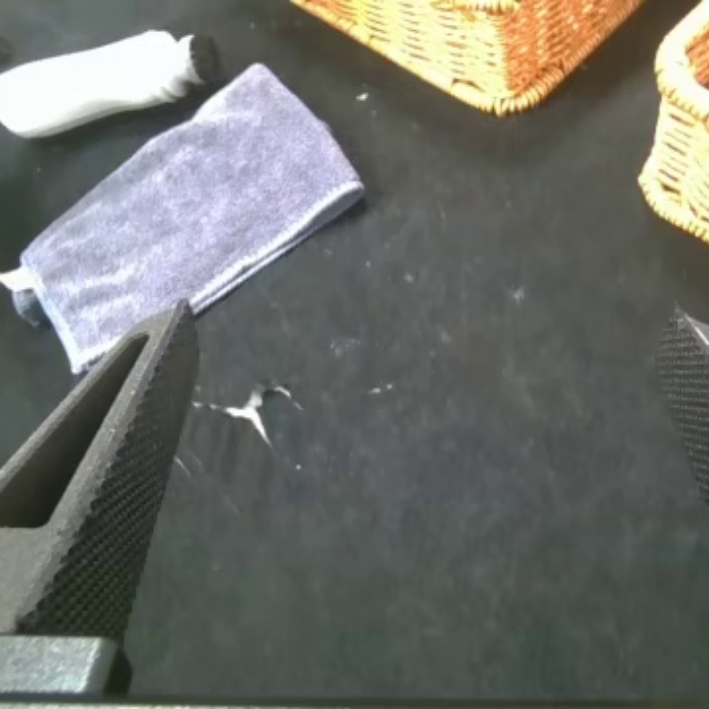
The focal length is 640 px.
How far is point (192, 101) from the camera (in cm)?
40.0
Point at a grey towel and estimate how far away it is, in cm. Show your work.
Position in the image: (241, 178)
Endpoints: (50, 318), (321, 121)
Apparent size = √((321 - 50)² + (318 - 121)²) = 335 px
Actual size ≈ 17.0 cm
Distance from the camera = focal length · actual size / apparent size = 640 · 17.0 / 335 = 32.5 cm
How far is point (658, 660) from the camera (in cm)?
21.3
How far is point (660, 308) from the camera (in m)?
0.263
